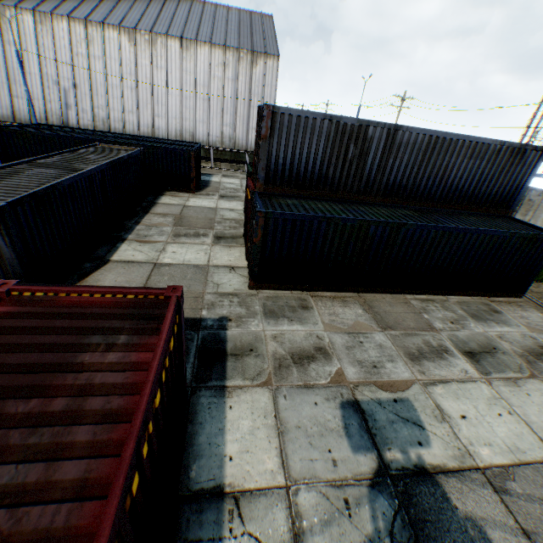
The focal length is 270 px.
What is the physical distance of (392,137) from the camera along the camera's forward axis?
10500 millimetres

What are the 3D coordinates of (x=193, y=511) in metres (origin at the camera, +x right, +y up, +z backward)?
(-1.26, -3.83, -4.34)

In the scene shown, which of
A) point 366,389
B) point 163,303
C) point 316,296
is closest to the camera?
point 163,303

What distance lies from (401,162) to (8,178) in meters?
14.0

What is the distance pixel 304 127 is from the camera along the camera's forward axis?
994cm

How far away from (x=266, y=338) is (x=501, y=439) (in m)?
5.88

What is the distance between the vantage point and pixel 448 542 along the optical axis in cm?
440

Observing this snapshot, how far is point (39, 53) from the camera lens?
25.9 metres

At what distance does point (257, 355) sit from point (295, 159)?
736 centimetres

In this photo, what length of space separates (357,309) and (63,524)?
9.16m

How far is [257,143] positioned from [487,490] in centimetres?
1227

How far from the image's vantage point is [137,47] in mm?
26953

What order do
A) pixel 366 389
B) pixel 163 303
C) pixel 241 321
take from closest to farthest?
pixel 163 303 < pixel 366 389 < pixel 241 321

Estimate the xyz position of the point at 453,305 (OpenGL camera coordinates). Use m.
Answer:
(7.34, -1.35, -10.95)

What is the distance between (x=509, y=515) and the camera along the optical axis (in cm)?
484

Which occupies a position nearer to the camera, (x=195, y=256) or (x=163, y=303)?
(x=163, y=303)

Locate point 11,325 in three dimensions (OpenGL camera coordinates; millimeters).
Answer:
(-3306, -685, -3451)

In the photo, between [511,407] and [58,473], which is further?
[511,407]

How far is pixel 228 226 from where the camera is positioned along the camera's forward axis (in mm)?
15422

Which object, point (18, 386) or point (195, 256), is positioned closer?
point (18, 386)

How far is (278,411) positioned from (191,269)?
667cm

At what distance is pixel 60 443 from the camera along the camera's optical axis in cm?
238

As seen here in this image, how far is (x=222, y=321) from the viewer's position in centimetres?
834
